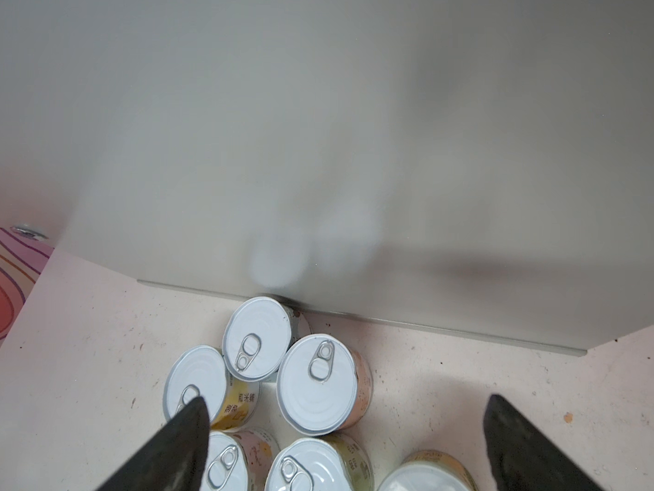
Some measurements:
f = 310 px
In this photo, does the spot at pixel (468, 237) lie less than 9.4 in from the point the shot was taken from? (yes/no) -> Yes
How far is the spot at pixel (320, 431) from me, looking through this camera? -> About 10.1 in
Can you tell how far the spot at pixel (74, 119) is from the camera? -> About 4.2 in
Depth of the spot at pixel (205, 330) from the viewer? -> About 16.1 in
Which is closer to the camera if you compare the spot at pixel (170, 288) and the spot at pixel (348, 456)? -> The spot at pixel (348, 456)
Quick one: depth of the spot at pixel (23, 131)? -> About 4.8 in
